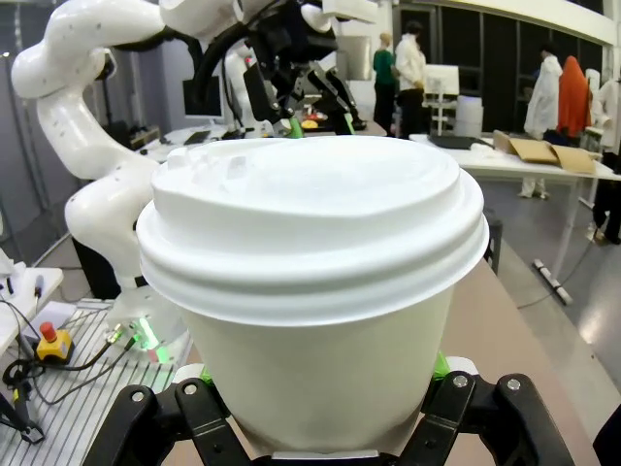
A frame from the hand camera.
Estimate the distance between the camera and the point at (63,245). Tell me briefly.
Maybe 117.3 in.

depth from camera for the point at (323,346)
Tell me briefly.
It's 2.6 in away.

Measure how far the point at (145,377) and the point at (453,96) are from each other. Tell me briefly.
Around 206.1 in, point to point.

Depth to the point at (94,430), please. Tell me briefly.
It's about 21.1 in away.

